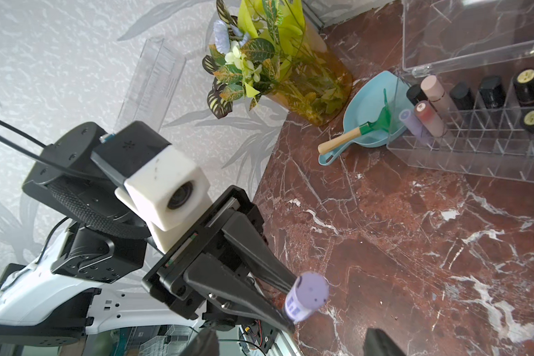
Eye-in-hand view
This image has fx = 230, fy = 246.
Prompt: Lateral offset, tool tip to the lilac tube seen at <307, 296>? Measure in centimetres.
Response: My estimate is 0.9 cm right.

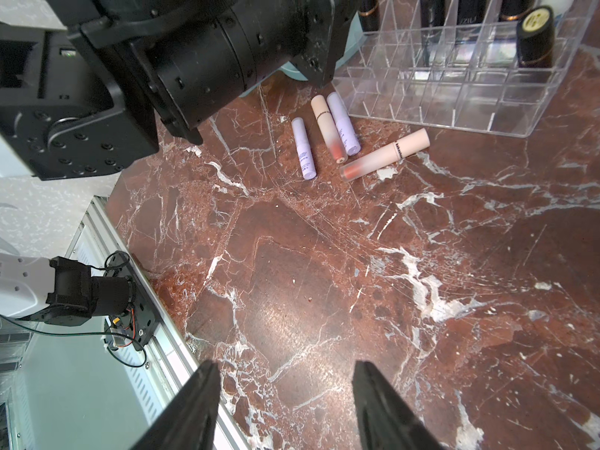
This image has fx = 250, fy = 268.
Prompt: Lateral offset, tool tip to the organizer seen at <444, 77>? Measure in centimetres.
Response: My estimate is 16.5 cm right.

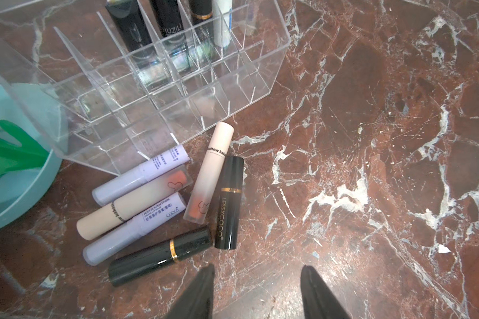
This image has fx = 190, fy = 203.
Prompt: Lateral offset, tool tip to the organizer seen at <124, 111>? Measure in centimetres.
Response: My estimate is 13.0 cm left.

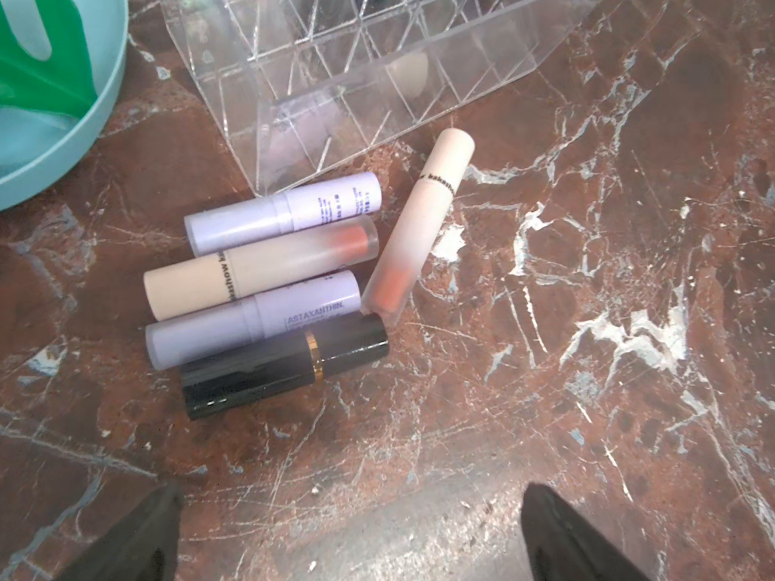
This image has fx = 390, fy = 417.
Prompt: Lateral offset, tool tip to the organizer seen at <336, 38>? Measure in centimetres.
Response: My estimate is 0.6 cm left.

